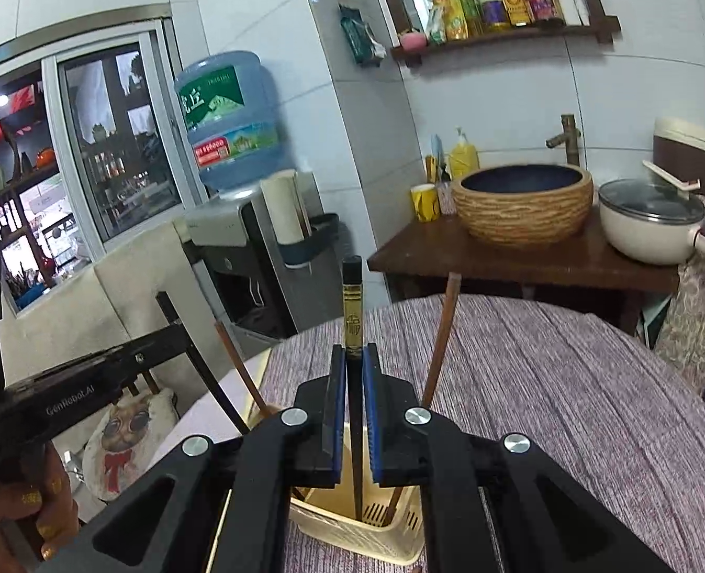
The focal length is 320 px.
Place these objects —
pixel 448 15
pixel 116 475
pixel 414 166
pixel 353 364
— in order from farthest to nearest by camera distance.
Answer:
1. pixel 414 166
2. pixel 448 15
3. pixel 116 475
4. pixel 353 364

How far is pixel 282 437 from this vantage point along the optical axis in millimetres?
71

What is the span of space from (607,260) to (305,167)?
0.84 m

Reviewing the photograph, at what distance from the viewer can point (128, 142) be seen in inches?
31.37

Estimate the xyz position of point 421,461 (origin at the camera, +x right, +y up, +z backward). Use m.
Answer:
(0.017, -0.042, -0.068)

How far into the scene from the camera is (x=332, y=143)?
31.86 inches

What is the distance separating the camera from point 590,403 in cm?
29.9

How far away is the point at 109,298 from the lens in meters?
0.75

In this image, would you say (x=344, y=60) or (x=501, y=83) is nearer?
(x=344, y=60)

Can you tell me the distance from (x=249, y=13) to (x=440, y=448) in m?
1.12

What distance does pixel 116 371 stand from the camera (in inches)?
4.41

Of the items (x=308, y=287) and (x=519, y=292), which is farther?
(x=308, y=287)

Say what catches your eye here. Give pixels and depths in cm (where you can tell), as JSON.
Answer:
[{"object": "holder", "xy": [363, 535]}, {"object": "table", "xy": [588, 394], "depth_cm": 31.2}]

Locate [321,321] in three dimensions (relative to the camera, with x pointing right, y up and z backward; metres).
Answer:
(-0.097, -0.109, -1.005)

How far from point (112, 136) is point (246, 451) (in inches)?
44.97

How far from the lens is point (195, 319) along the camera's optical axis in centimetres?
98.6

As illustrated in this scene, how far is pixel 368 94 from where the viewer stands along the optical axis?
820 millimetres

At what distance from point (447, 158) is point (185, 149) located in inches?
35.80
